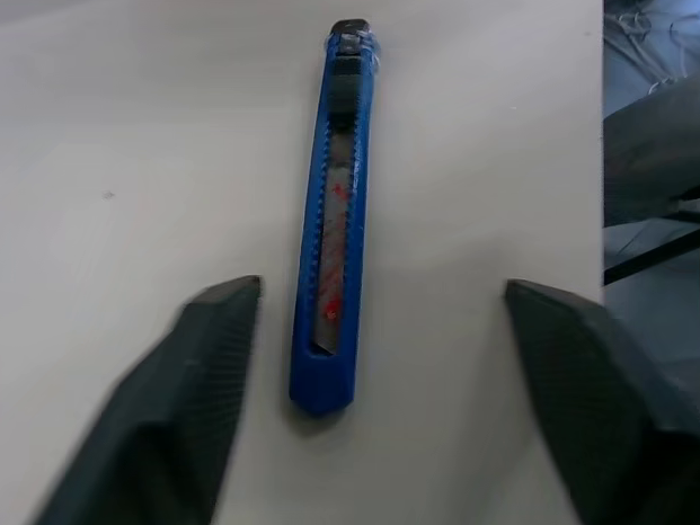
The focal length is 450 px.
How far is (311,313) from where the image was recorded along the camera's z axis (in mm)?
97

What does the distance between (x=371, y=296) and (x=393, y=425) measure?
2.9 cm

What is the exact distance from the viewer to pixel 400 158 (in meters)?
0.12

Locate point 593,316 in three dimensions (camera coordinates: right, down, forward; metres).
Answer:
(0.040, 0.009, 0.074)

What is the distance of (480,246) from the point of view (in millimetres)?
107

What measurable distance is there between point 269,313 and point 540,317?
58 mm

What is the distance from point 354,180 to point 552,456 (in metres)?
0.07

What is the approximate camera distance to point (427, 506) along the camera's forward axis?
0.09m

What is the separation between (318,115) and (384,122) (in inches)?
0.73

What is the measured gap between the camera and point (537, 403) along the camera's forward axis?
8.8 centimetres

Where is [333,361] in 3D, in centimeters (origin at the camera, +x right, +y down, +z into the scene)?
(-0.4, 2.0, 9.2)

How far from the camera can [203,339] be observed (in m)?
0.07

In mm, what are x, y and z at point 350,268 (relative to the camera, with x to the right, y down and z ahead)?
(0, 1, 101)

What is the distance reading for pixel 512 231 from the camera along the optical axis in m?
0.11

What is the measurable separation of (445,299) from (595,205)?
0.05 m

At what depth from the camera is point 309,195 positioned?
11.0cm

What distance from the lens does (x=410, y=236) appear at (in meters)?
0.11

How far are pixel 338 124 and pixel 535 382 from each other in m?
0.08
